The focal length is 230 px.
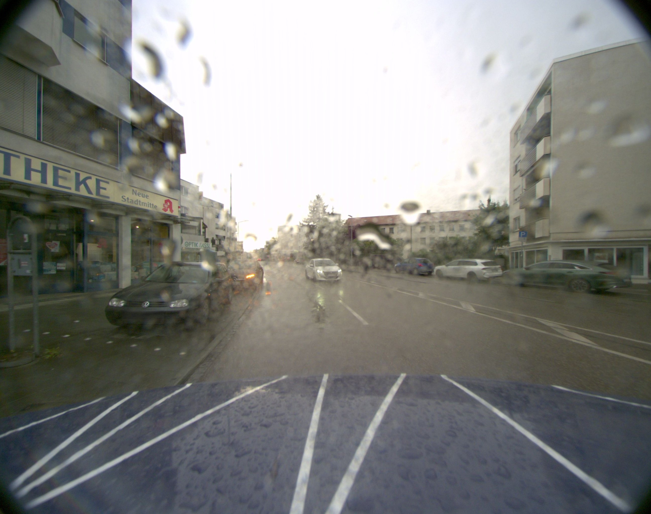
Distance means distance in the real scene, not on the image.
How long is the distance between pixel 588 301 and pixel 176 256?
57.7ft

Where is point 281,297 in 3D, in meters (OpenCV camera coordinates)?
(-1.89, 1.60, 9.62)

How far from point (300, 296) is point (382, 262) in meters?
24.9

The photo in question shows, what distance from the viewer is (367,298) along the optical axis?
27.4 ft

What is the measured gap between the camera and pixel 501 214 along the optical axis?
28.4 metres

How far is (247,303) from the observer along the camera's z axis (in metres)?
8.46

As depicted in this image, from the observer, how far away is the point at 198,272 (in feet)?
20.0

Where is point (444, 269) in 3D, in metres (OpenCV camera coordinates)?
(8.80, 0.78, 17.06)

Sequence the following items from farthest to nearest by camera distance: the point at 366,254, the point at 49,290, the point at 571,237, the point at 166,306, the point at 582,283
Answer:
the point at 366,254 > the point at 571,237 > the point at 582,283 > the point at 49,290 > the point at 166,306

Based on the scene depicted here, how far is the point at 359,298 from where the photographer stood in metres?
8.37

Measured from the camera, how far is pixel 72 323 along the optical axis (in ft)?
17.8

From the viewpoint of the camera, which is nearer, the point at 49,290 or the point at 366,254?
the point at 49,290

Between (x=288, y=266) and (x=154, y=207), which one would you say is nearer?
(x=154, y=207)

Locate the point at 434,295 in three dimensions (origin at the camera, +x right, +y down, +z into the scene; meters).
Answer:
(4.10, 1.36, 8.72)

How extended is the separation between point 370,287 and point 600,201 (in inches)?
623

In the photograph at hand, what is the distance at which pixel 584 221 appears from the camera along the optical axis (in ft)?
47.1

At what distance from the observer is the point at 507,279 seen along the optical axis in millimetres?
12813

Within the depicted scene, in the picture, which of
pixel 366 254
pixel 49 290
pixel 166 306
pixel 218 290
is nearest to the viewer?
pixel 166 306

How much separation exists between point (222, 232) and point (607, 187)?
64.7 metres

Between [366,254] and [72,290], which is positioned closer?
[72,290]

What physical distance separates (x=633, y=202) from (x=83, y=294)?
27733mm

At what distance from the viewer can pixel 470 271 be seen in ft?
49.6

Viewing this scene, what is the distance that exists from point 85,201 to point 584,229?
25555mm
